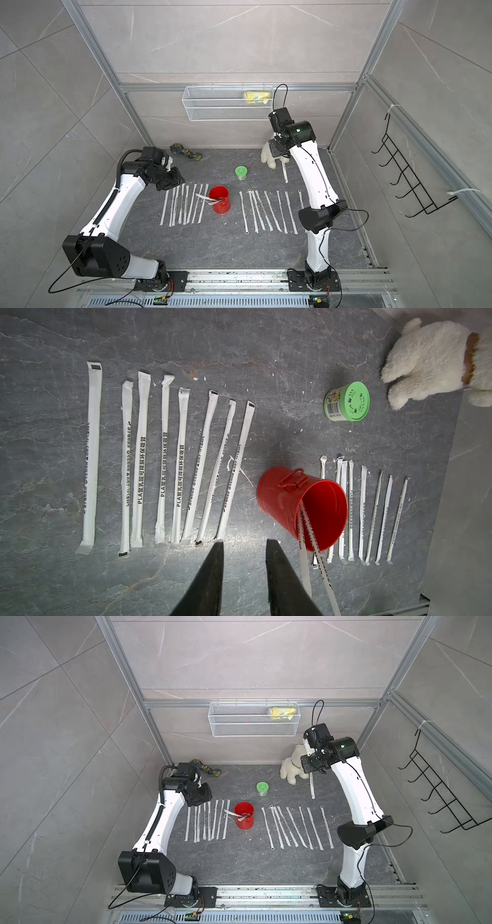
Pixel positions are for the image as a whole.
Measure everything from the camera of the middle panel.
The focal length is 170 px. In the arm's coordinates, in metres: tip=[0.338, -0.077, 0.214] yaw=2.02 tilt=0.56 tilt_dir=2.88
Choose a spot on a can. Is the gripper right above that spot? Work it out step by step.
Can: at (347, 402)
Spot straight below the gripper: (199, 483)
Offset right in the picture: about 0.257 m
Offset up in the picture: about 0.128 m
Picture right, in the arm's axes = (cos(yaw), sin(yaw)) = (cos(2.02), sin(2.02)) = (-0.434, 0.901)
Picture up, in the arm's axes = (-sin(yaw), cos(yaw)) = (-0.901, -0.434)
Move = offset right * picture right + offset up * picture up = 0.257 * (-0.434, 0.901) + 0.128 * (-0.901, -0.434) = (-0.227, 0.176) m
Goal = tip + move = (0.338, -0.077) + (-0.227, 0.176) = (0.111, 0.099) m
Distance to move = sqrt((-0.227)^2 + 0.176^2) = 0.287 m
Lined up (within 0.02 m)? 0.287 >= 0.02, so no
